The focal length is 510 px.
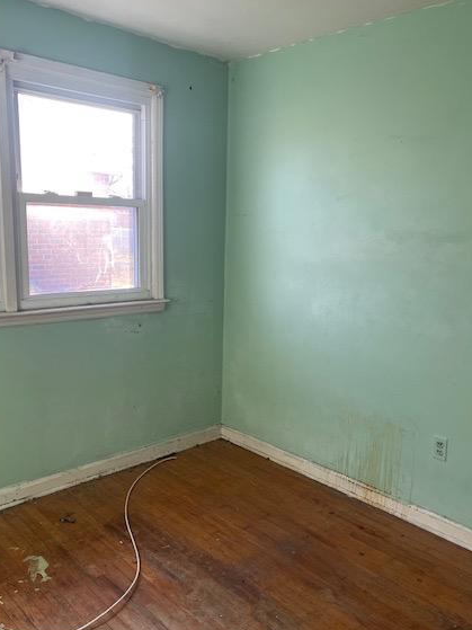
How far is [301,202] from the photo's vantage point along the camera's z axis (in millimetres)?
2970

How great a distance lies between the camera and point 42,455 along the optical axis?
109 inches

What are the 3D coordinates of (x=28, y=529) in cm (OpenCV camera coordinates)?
(-100, 103, 247)

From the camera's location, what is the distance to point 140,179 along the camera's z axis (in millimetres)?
2995

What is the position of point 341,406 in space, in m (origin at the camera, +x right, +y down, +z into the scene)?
(0.60, 0.52, 2.90)

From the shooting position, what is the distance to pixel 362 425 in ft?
9.21

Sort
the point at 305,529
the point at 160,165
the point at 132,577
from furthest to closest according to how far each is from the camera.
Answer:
the point at 160,165
the point at 305,529
the point at 132,577

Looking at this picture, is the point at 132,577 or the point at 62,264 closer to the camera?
the point at 132,577

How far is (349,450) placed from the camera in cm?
288

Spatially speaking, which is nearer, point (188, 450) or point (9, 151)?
point (9, 151)

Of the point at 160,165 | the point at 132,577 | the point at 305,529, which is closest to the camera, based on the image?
the point at 132,577

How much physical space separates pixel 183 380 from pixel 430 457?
5.17 ft

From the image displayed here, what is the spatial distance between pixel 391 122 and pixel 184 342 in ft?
5.82

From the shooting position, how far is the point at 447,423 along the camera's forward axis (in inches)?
96.8

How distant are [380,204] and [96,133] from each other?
156cm

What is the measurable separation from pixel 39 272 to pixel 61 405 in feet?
2.40

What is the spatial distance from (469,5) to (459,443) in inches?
76.9

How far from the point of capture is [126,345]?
9.99ft

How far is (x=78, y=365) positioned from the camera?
112 inches

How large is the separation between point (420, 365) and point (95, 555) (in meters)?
1.76

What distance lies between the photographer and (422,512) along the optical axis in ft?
8.48

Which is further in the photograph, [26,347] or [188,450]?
[188,450]

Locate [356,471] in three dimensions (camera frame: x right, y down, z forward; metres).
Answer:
(0.67, 0.87, 2.86)
